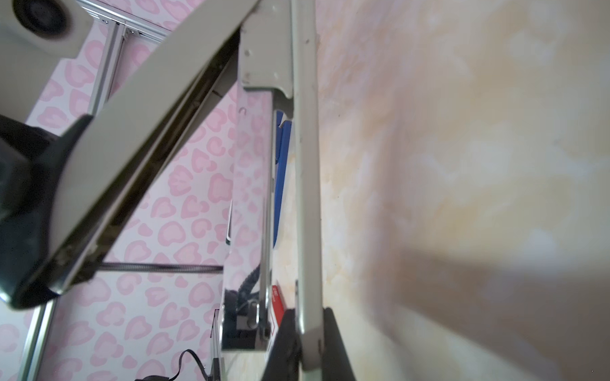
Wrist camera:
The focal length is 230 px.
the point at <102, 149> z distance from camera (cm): 8.1
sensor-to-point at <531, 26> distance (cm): 6.8
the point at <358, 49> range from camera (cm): 16.4
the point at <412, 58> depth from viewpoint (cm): 11.2
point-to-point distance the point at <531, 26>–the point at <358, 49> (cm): 11.2
